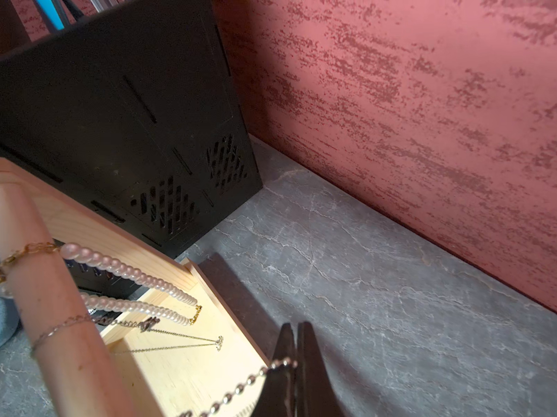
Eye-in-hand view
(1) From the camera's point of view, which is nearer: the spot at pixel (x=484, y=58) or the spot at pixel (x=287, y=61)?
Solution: spot at pixel (x=484, y=58)
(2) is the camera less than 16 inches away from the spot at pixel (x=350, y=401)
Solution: Yes
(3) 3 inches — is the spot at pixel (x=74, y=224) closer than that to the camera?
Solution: No
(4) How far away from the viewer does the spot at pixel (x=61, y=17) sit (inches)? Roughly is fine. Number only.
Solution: 6
